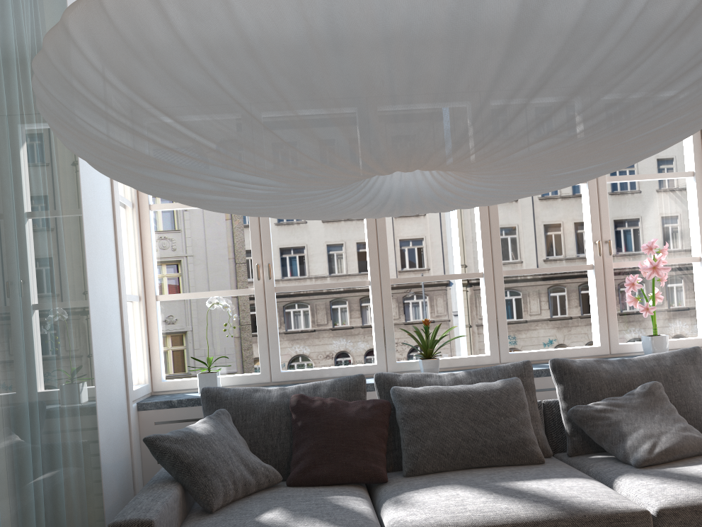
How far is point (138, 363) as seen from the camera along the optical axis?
17692 millimetres

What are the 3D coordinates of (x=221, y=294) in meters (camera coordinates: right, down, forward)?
(-0.76, 0.18, 3.67)

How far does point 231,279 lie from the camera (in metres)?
60.0

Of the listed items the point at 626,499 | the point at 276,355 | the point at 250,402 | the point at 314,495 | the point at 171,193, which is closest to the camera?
the point at 171,193

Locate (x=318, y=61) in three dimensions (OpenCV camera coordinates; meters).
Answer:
(-0.04, -0.26, 0.82)

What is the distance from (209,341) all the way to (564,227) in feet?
110

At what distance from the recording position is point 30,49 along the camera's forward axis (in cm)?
233

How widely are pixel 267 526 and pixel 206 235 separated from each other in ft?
197

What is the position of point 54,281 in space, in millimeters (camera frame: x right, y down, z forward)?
(-1102, 68, 2325)

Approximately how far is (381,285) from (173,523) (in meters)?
1.88

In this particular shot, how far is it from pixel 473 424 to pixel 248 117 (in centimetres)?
226

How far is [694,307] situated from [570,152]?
52.1m

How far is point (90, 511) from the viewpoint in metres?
2.45

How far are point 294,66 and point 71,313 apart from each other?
1.98 m

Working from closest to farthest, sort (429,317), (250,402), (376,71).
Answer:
(376,71)
(250,402)
(429,317)

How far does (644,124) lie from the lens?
1095 mm

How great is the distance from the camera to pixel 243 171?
1.14 metres

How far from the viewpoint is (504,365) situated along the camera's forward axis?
3.20m

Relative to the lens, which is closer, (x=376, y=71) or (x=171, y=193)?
(x=376, y=71)

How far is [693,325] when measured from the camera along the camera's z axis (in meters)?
46.5

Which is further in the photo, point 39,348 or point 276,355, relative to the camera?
point 276,355

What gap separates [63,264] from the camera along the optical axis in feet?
7.97

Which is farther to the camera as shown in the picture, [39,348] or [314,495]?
[314,495]
